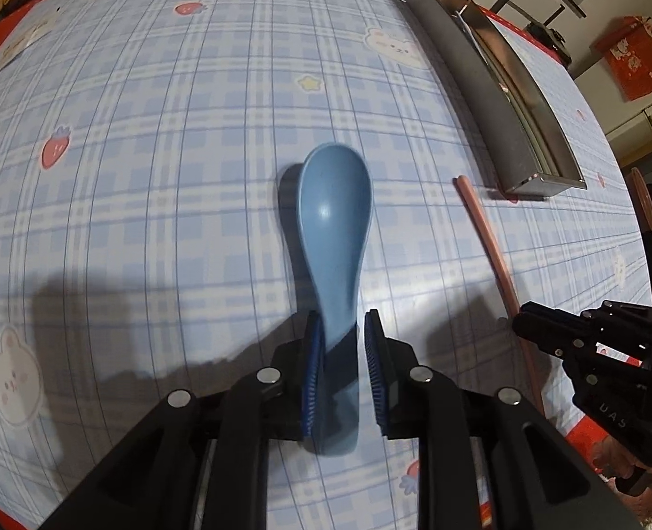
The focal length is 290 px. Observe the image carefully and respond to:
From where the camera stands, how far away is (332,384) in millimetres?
110

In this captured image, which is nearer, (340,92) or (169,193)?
(169,193)

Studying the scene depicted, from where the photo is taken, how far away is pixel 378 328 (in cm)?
10.6

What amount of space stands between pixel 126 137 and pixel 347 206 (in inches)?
5.16

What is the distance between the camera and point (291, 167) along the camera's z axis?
0.14 metres

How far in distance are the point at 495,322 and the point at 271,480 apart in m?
0.16

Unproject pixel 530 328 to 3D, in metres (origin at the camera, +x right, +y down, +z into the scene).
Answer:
(0.127, 0.042, 0.147)

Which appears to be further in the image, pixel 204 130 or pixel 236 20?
pixel 236 20

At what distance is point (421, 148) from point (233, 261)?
0.14 meters

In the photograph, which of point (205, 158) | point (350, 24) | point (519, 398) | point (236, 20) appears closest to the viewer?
point (519, 398)

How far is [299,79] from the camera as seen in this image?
0.16m

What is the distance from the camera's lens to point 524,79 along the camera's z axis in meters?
0.20

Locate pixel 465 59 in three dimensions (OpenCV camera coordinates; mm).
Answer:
(120, -178, 184)

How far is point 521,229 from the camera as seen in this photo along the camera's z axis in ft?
0.61

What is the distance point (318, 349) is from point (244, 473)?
0.193ft

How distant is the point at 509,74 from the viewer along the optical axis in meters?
0.22

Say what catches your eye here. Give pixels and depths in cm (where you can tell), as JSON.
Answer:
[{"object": "blue spoon", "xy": [335, 225], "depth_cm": 13.1}, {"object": "tray", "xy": [488, 88], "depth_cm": 17.1}, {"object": "red box", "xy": [644, 55]}]

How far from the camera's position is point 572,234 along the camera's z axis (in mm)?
211
